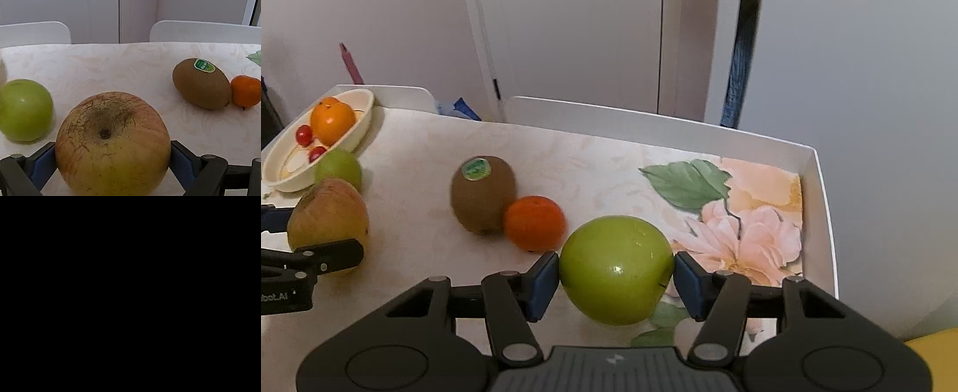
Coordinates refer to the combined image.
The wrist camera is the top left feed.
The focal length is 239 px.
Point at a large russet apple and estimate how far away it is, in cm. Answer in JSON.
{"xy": [113, 148], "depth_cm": 11.6}
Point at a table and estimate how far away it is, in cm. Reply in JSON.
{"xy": [117, 67], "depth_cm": 27.8}
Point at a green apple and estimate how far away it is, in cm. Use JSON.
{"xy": [25, 109], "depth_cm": 17.7}
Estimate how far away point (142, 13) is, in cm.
118.7
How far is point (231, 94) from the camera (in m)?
0.216
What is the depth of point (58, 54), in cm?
29.7
